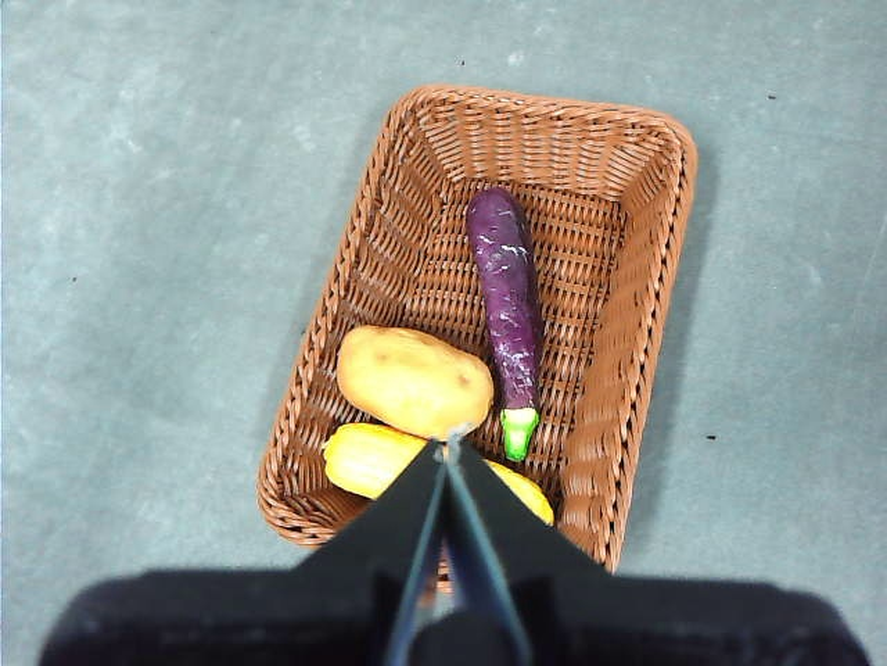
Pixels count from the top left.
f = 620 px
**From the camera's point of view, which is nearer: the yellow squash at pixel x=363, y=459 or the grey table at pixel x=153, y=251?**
the yellow squash

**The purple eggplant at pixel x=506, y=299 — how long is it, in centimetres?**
approximately 15.4 cm

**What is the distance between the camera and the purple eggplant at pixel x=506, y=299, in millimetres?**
approximately 371 mm

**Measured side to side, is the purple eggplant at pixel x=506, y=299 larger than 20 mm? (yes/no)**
yes

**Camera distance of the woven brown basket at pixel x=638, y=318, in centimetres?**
approximately 34.7 cm

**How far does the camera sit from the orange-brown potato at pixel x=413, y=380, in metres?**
approximately 0.342 m

